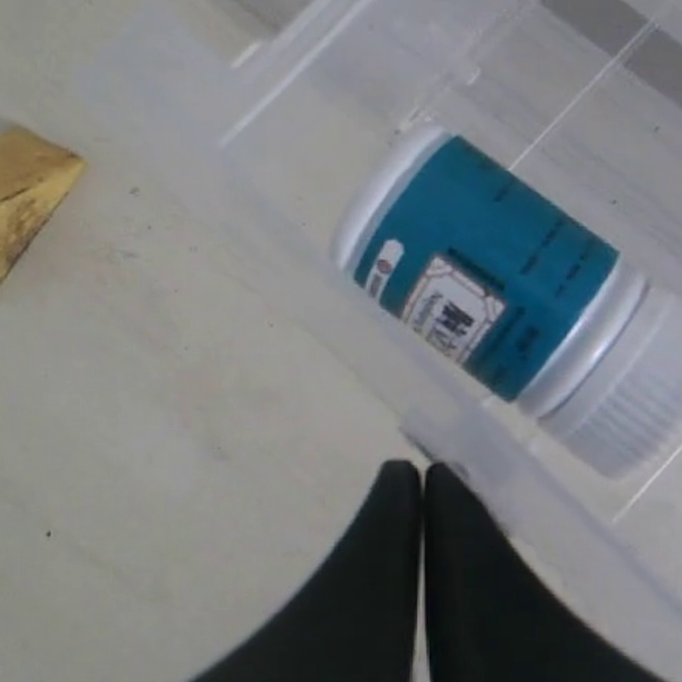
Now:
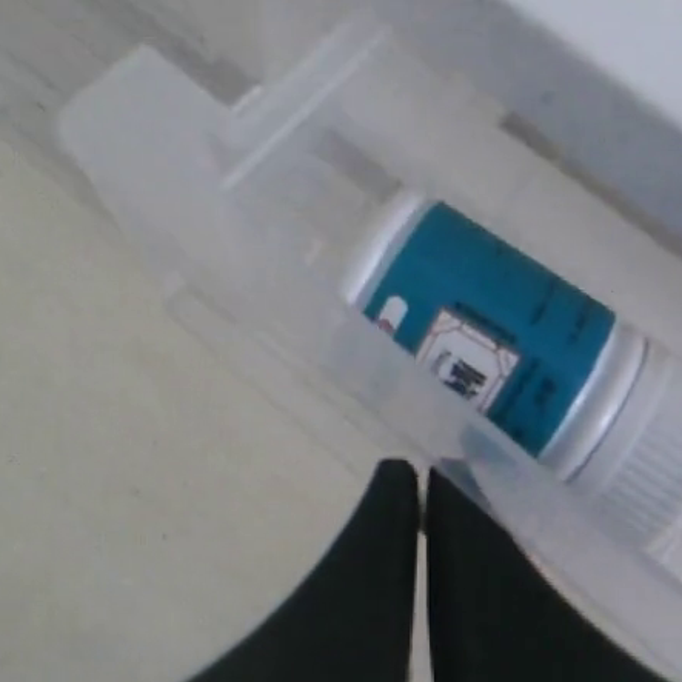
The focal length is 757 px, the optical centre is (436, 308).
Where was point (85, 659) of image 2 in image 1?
[246, 424]
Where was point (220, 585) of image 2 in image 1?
[356, 369]
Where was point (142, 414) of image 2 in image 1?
[279, 219]
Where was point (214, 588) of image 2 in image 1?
[351, 371]
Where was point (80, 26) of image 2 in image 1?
out of view
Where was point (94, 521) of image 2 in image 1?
[245, 311]
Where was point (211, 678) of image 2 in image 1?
on the gripper
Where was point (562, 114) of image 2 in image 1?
out of view
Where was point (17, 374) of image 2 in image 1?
[168, 181]
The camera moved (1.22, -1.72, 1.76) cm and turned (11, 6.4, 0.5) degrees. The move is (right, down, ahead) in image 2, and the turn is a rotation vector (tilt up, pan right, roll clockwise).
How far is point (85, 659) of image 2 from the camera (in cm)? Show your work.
In image 1: (246, 424)
Lens distortion: small
Corrected for the turn = (246, 424) rotated by (-11, -6.4, -0.5) degrees = (142, 589)
Shift in y = 589 - 659 = -70 px
Pixels from centre = 589 - 308 = 281 px
Depth = (focal length · move down - pixels from centre · move ahead) / shift = (757 · (-1.72) - 281 · 1.76) / (-70) = (-1302.04 - 494.56) / (-70) = -1796.6 / (-70) = 25.7 cm
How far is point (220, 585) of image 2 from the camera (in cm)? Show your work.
In image 1: (356, 369)
Lens distortion: small
Corrected for the turn = (356, 369) rotated by (-11, -6.4, -0.5) degrees = (266, 523)
Shift in y = 523 - 585 = -62 px
Pixels from centre = 523 - 308 = 215 px
Depth = (focal length · move down - pixels from centre · move ahead) / shift = (757 · (-1.72) - 215 · 1.76) / (-62) = (-1302.04 - 378.4) / (-62) = -1680.44 / (-62) = 27.1 cm
